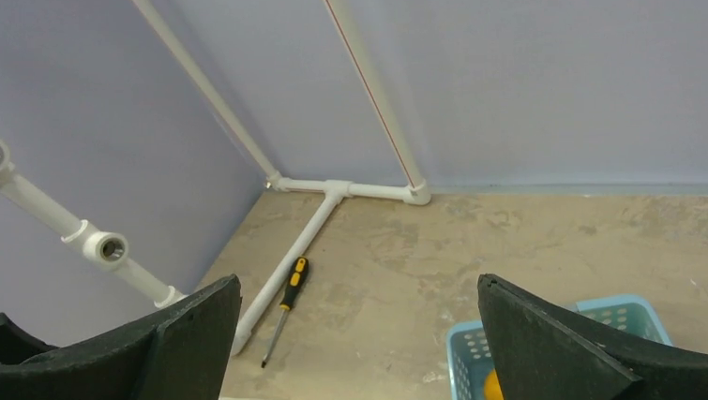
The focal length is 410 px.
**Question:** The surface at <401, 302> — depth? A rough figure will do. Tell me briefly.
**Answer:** Along the camera's viewing axis, the surface at <401, 302> is 62 cm out.

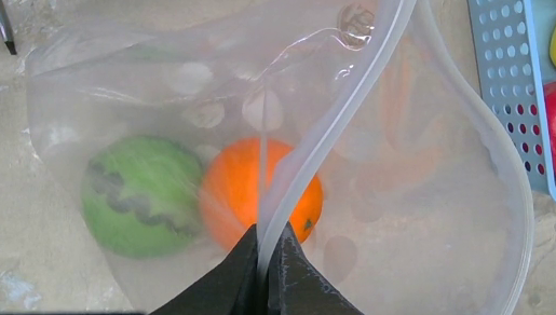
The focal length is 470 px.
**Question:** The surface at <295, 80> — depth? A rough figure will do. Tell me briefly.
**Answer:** Along the camera's viewing axis, the surface at <295, 80> is 37 cm out.

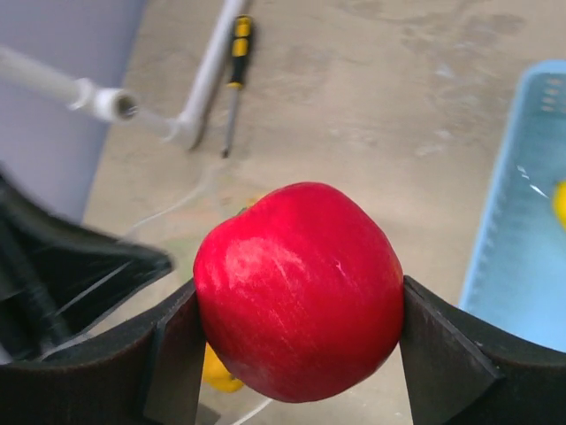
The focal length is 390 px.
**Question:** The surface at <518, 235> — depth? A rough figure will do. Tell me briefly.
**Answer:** Along the camera's viewing axis, the surface at <518, 235> is 35 cm out.

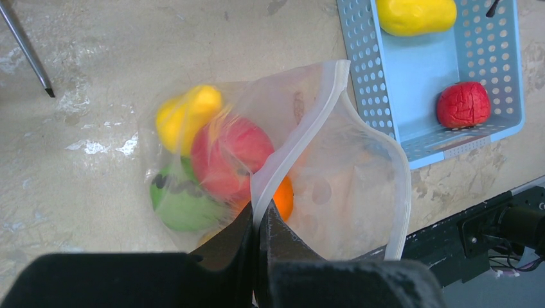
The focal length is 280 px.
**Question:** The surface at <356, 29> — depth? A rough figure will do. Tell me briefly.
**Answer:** Along the camera's viewing axis, the surface at <356, 29> is 34 cm out.

